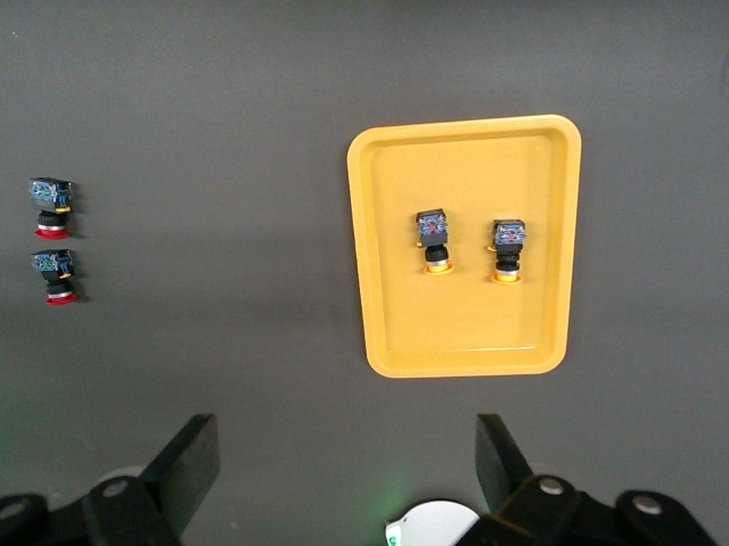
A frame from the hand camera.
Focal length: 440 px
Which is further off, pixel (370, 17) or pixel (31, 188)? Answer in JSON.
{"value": "pixel (31, 188)"}

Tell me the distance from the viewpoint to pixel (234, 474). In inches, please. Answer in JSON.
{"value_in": 29.3}

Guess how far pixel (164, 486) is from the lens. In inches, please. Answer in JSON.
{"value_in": 4.5}

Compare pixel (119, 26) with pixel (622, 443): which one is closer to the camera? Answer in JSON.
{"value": "pixel (119, 26)"}

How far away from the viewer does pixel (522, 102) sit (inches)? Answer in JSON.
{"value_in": 20.0}

